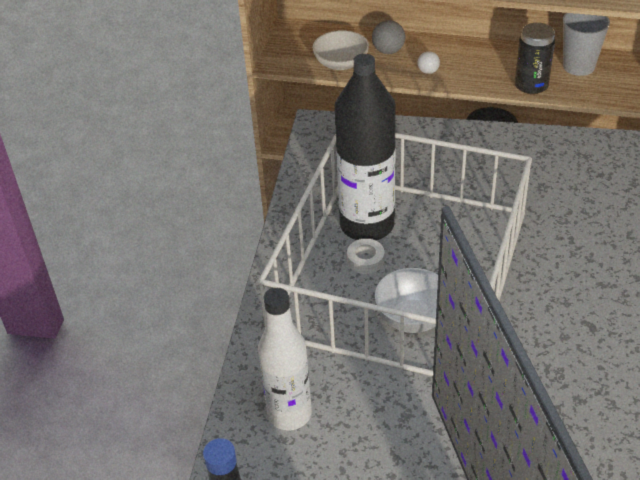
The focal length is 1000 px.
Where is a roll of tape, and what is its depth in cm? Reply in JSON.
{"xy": [365, 263], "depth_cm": 151.2}
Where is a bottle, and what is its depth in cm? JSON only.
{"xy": [365, 153], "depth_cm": 144.6}
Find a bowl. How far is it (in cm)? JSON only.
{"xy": [408, 297], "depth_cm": 147.5}
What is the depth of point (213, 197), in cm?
268.0
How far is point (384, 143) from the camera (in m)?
1.45
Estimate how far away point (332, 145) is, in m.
1.56
